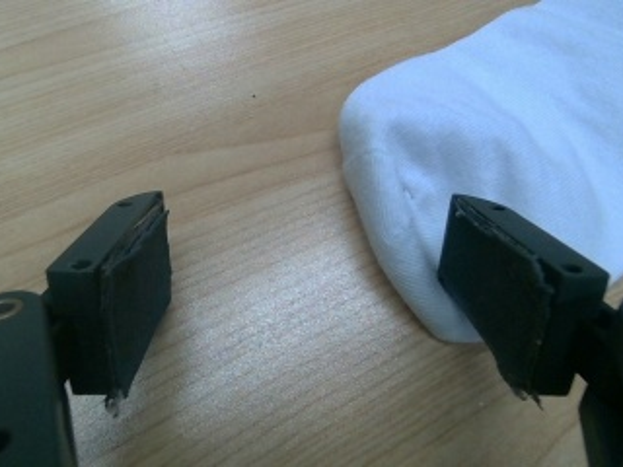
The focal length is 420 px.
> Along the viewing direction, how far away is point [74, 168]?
113 mm
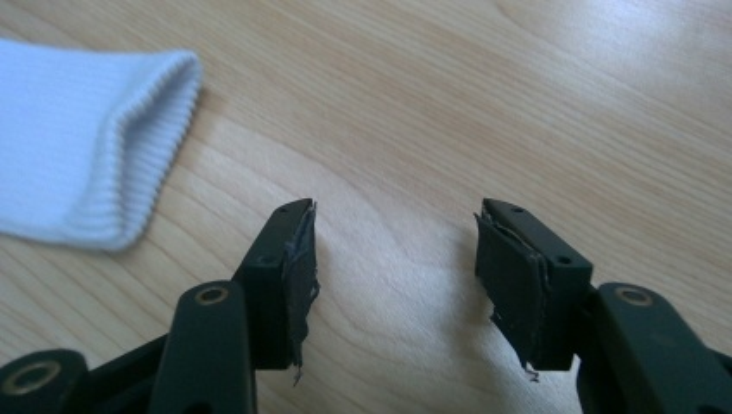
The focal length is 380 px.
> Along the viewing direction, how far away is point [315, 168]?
126 mm
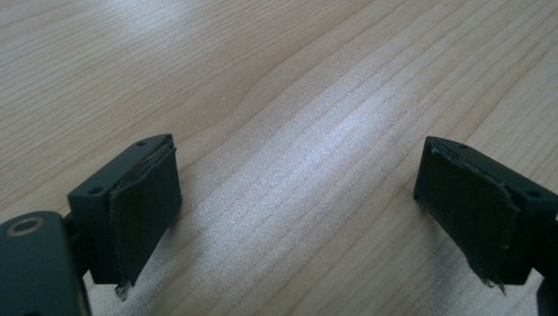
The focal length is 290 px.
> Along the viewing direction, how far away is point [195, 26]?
134 mm
